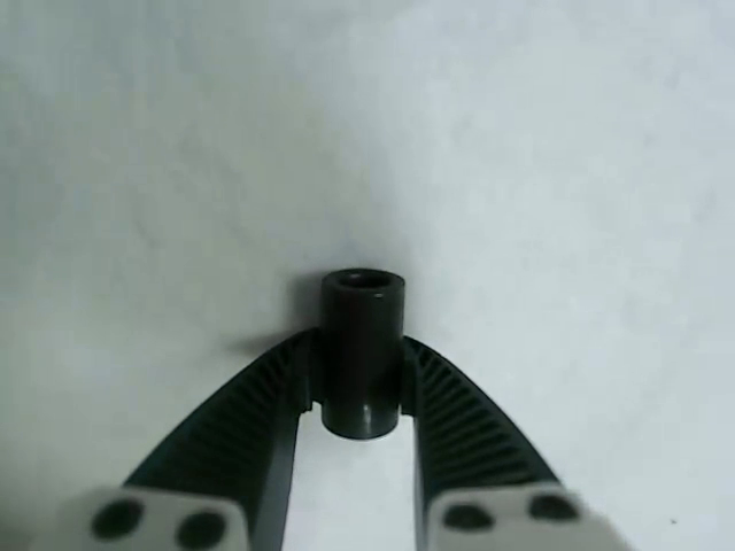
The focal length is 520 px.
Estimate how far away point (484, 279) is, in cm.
13.5
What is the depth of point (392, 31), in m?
0.112
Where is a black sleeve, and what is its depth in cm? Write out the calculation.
Position in the image: (362, 338)
Edges: (358, 439), (363, 269)
Span in pixels = sqrt((363 - 358)**2 + (439 - 269)**2) = 170 px
True span ~ 4.1 cm
Distance from the camera = focal length * true span / span in pixels = 520 * 4.1 / 170 = 12.5 cm
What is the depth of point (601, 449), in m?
0.156
